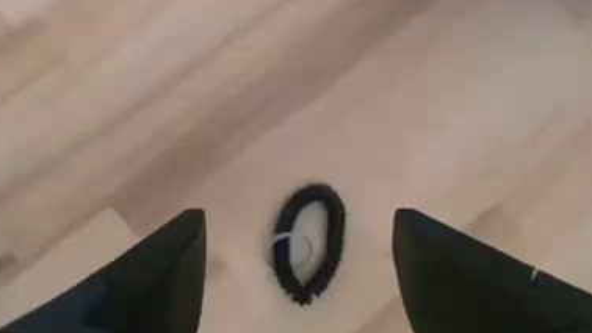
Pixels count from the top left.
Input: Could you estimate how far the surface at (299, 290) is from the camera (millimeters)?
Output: 268
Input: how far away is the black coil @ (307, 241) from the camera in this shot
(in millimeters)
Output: 273
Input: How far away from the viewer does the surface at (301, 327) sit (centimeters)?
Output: 27.4
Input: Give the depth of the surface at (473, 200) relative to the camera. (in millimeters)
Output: 297
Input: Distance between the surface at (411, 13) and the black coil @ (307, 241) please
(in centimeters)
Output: 14.0
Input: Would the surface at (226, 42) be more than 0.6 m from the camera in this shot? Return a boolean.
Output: False
